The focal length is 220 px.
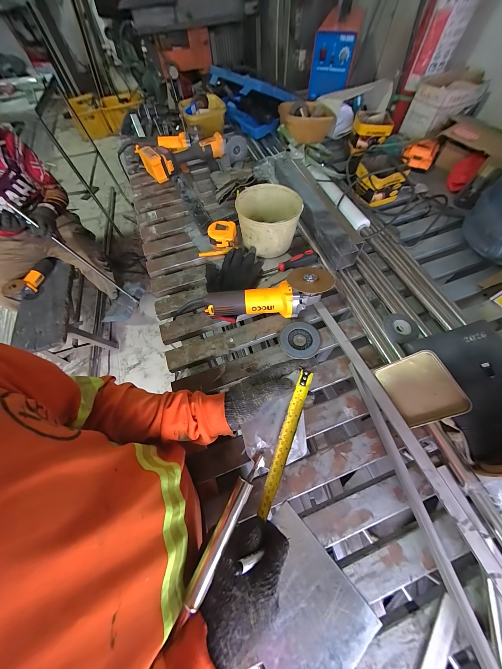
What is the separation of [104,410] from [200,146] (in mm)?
947

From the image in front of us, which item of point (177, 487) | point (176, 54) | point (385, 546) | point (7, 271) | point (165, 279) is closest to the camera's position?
point (177, 487)

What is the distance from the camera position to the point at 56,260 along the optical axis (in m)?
1.304

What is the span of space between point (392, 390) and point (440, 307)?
0.868ft

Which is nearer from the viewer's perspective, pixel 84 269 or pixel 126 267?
pixel 84 269

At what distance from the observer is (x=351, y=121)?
897mm

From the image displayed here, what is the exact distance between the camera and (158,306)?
57.5cm

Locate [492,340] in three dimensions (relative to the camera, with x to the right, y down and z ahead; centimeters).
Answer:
(45.0, 1.1, 41.6)

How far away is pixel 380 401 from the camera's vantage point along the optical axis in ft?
1.436

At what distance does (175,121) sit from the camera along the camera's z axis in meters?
1.026

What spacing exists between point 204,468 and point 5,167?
1.580 m

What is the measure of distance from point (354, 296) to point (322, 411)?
0.288 metres

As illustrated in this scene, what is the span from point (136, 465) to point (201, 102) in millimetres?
1266

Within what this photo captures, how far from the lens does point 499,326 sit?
52.6 centimetres

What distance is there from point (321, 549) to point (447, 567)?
0.178 metres

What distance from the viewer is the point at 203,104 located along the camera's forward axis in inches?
35.27

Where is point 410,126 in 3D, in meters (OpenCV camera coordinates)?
(0.584, -0.763, 0.817)

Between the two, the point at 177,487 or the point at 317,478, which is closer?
the point at 177,487

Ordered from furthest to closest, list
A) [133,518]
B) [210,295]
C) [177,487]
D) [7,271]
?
[7,271] > [210,295] > [177,487] > [133,518]

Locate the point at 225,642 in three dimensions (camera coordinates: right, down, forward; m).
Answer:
(-0.026, 0.312, 0.226)

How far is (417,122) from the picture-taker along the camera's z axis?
798 mm

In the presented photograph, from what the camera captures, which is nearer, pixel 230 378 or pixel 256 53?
pixel 230 378

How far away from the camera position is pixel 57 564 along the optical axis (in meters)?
0.145
